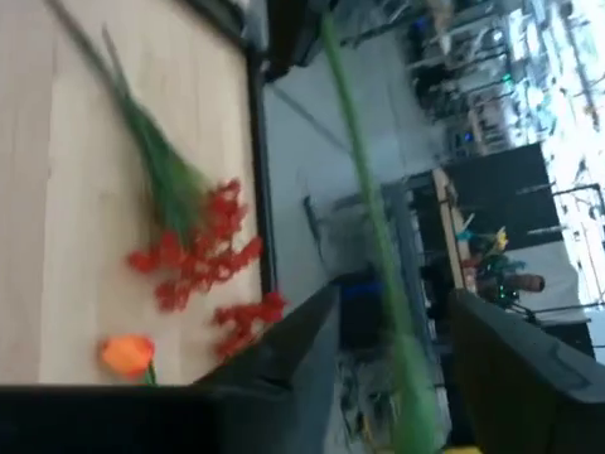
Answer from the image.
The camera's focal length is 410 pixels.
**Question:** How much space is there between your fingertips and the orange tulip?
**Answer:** ~13.3 inches

